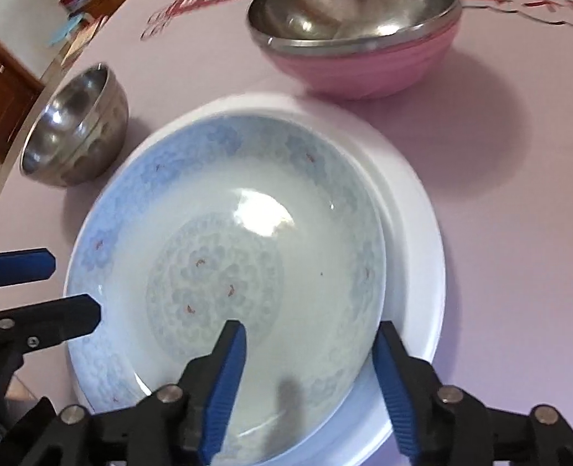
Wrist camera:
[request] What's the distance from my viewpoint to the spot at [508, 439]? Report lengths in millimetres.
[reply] 57 mm
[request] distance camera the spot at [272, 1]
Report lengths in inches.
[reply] 6.8 in
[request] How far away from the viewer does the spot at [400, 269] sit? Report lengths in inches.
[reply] 5.2 in
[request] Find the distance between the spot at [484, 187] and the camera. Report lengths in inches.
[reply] 5.8 in
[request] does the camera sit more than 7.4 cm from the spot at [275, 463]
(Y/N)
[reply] Y
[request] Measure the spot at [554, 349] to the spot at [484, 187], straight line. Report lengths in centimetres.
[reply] 8.7 cm
